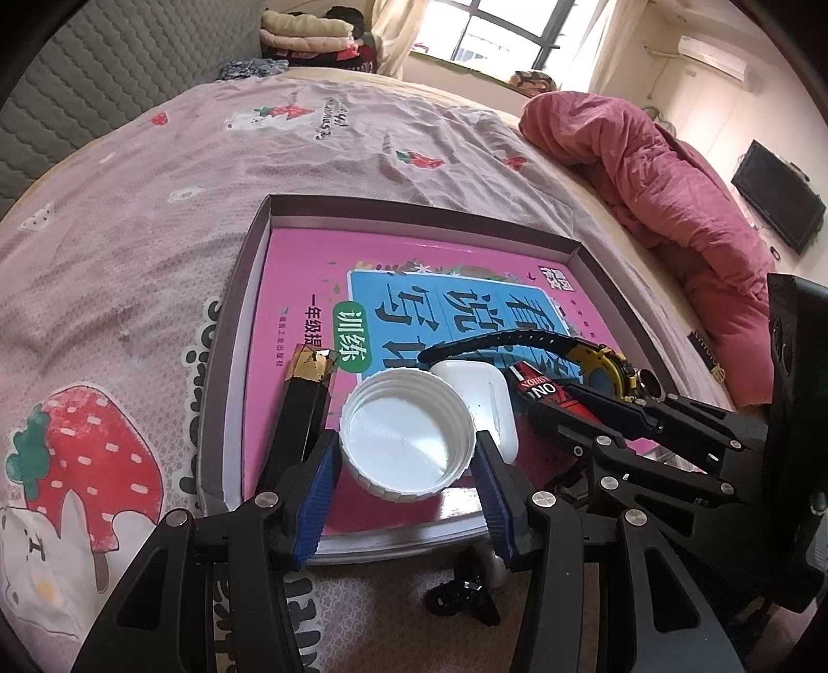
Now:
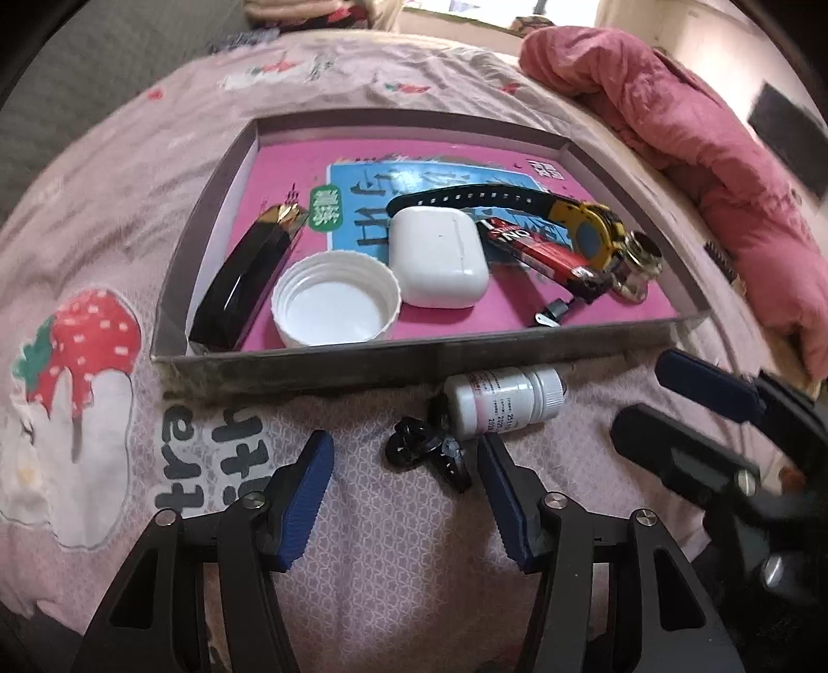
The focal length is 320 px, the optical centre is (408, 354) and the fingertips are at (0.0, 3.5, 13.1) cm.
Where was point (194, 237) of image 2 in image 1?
[219, 382]
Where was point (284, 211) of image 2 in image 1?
[321, 363]
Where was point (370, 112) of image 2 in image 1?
[390, 206]
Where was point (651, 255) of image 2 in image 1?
[653, 396]
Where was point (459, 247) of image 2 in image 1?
[495, 418]
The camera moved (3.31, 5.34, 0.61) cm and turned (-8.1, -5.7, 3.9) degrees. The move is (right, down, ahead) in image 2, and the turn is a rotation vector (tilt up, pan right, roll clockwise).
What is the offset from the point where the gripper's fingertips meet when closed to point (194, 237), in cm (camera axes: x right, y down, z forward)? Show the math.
In image 1: (219, 382)
Lens distortion: too large to triangulate
Depth by eye ≈ 11.9 cm
Right of the camera ≈ -10.1 cm
Down from the camera ≈ -5.5 cm
Offset = (right, down, depth) - fingertips = (-10.1, -5.5, 11.9) - (0.0, 3.5, 13.1) = (-10.1, -9.0, -1.2) cm
Between the fingers? no
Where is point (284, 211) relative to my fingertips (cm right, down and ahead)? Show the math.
In image 1: (321, 363)
Lens distortion: too large to triangulate
Depth by eye ≈ 13.4 cm
Right of the camera ≈ -6.0 cm
Down from the camera ≈ -6.9 cm
Offset = (right, down, depth) - fingertips = (-6.0, -6.9, 13.4) - (0.0, 3.5, 13.1) = (-6.0, -10.4, 0.3) cm
Between the fingers? no
